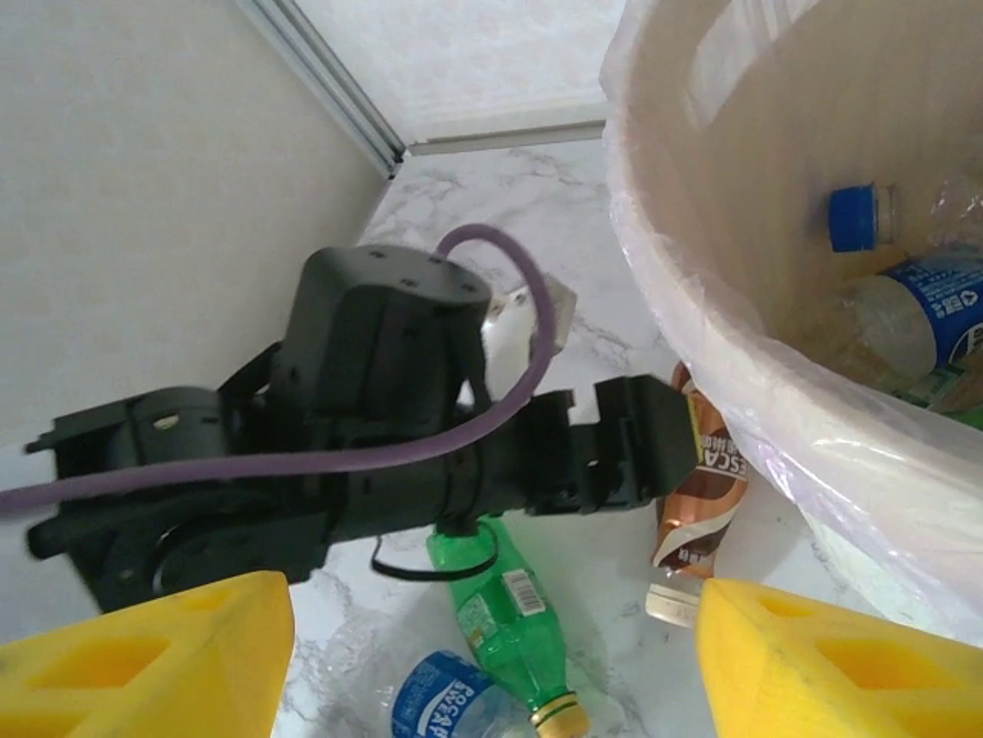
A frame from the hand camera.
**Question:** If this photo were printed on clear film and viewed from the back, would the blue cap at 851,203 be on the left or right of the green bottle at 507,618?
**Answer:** left

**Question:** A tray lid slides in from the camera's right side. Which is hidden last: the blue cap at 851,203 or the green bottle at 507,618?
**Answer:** the green bottle

